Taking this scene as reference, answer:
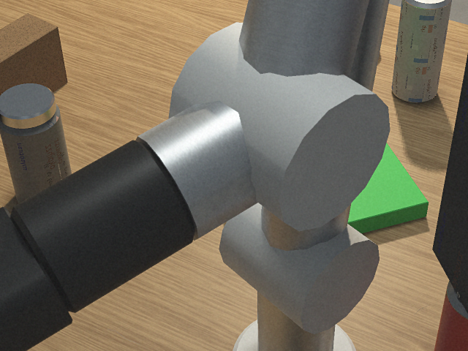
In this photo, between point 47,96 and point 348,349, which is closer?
point 348,349

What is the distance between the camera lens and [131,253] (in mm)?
441

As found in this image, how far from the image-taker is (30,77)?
1052 mm

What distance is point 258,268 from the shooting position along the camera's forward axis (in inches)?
25.74

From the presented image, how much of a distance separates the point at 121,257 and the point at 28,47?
64.4 cm

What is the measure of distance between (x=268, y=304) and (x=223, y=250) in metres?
0.053

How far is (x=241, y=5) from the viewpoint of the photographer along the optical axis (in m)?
1.228

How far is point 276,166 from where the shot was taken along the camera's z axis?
44.1cm

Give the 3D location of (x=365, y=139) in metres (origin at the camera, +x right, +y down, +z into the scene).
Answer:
(0.067, -0.019, 0.473)

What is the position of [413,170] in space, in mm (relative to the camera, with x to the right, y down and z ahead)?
(191, -5, 980)

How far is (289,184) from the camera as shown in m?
0.445

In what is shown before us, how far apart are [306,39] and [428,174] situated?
55.3cm

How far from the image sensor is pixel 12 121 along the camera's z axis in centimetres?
86.2

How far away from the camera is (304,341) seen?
0.699m

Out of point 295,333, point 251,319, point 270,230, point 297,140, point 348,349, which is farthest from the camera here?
point 251,319

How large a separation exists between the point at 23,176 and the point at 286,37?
513mm

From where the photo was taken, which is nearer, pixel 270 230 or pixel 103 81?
pixel 270 230
